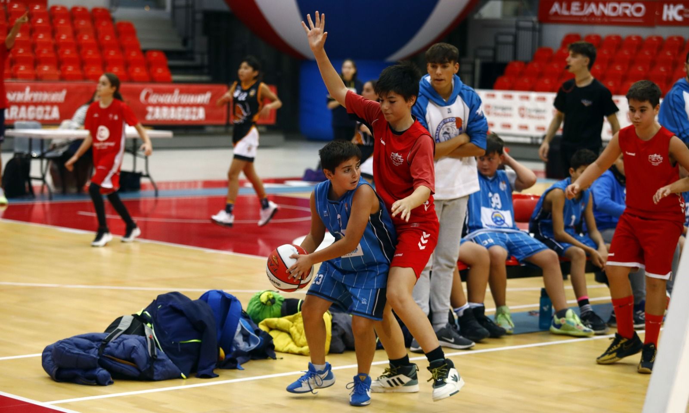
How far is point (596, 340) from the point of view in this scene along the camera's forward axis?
7.17m

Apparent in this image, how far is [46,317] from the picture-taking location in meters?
7.11

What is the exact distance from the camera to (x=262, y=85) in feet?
38.7

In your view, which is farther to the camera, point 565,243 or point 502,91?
point 502,91

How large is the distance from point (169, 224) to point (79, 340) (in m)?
6.45

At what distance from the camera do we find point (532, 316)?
7906 mm

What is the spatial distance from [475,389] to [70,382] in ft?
7.29

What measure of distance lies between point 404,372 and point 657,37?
1958cm

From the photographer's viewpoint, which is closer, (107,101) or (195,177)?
(107,101)

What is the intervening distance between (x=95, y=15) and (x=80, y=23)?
0.64m

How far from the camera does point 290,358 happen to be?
249 inches

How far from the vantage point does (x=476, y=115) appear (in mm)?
6418

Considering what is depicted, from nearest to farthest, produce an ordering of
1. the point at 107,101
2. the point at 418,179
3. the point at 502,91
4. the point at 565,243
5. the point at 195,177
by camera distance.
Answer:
the point at 418,179, the point at 565,243, the point at 107,101, the point at 195,177, the point at 502,91

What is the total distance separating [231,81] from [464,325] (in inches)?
747

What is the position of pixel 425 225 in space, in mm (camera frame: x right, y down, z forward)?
(424, 102, 5340)

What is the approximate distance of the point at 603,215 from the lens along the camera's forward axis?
846cm

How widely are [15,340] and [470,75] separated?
20.9 m

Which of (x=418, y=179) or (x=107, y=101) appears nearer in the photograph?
(x=418, y=179)

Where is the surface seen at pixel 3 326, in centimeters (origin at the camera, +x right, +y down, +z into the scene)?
(-229, 80, 681)

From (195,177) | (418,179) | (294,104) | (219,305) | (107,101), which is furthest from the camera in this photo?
(294,104)

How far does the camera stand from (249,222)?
12531 millimetres

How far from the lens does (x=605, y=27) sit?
24797 mm

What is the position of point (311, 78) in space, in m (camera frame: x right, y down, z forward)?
(-0.82, -3.20, 25.31)
